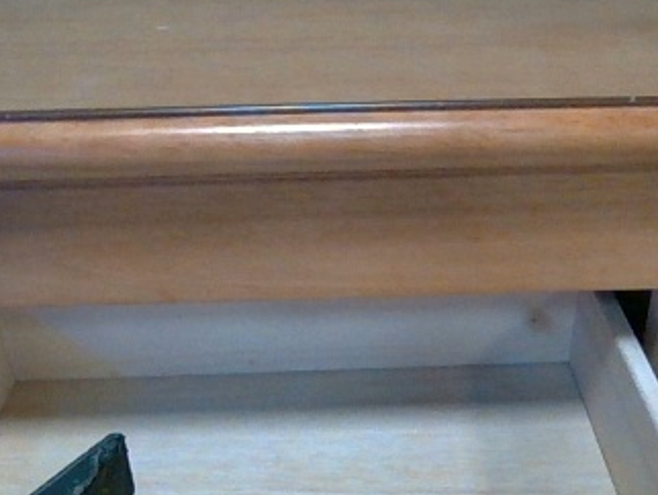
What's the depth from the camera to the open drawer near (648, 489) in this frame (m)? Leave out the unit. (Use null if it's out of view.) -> 0.336
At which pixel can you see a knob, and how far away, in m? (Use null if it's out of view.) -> null
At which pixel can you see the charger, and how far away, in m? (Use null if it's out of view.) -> null
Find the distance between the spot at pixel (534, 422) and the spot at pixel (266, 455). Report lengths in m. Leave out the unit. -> 0.142
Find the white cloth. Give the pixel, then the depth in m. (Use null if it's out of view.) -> null
